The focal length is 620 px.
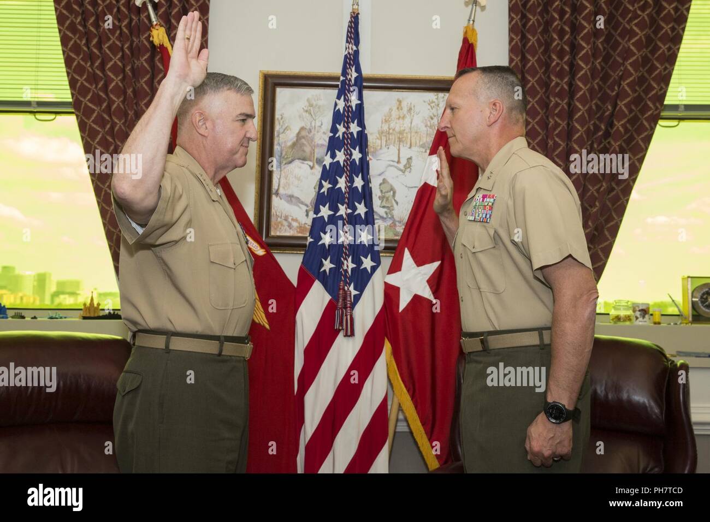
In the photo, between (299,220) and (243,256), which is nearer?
(243,256)

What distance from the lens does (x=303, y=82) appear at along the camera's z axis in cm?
348

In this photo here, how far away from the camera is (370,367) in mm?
3121

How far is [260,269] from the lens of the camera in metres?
3.12

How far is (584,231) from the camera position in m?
3.37

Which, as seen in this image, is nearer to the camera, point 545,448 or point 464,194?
point 545,448

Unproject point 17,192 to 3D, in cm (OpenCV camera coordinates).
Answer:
(-207, -42, 381)

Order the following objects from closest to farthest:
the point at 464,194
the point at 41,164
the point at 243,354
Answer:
the point at 243,354 < the point at 464,194 < the point at 41,164

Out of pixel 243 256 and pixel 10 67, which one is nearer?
pixel 243 256

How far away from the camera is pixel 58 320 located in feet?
10.9

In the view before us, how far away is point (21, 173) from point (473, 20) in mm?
2850

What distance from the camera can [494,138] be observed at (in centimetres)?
220

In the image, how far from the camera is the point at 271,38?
3.52 metres

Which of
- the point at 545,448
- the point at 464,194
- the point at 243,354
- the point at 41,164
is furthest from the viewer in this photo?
the point at 41,164

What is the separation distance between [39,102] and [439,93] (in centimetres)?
236

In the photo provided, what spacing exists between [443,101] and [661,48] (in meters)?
1.24

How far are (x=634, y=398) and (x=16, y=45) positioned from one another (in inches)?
150

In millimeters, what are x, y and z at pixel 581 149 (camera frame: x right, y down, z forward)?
(1250, -615, 3410)

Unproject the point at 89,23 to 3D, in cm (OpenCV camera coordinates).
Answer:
(-146, -131, 341)

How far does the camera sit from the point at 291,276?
3439 millimetres

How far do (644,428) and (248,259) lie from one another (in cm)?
167

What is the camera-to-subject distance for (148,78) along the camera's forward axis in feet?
11.0

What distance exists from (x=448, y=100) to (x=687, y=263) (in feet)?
7.57
